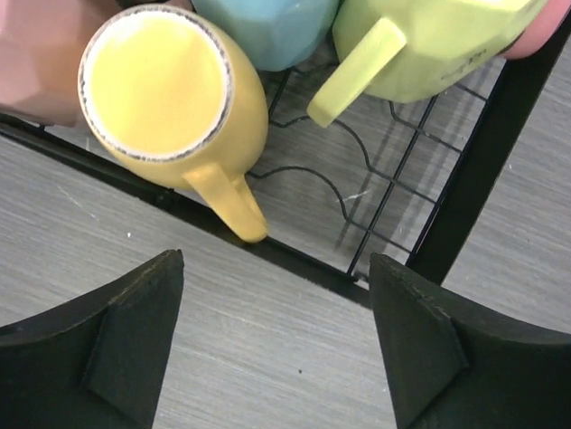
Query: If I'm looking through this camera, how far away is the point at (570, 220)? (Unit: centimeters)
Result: 27.8 cm
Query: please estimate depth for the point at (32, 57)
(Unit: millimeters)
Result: 144 mm
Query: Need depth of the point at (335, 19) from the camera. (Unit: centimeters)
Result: 20.5 cm
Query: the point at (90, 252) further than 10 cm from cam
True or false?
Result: true
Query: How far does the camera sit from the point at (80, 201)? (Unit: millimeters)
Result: 271 mm
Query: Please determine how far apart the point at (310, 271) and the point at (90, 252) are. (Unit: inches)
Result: 6.4 in
